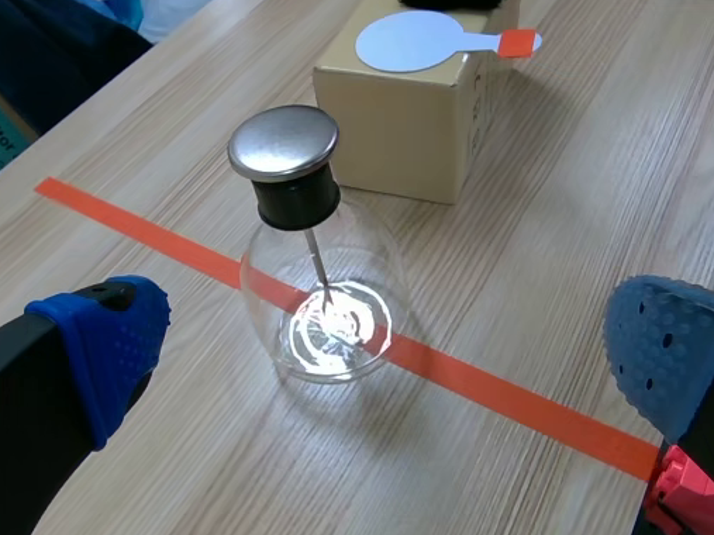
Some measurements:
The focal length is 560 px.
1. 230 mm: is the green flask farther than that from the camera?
I don't see the green flask anywhere in the frame.
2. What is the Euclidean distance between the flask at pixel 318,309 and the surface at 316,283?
15 mm
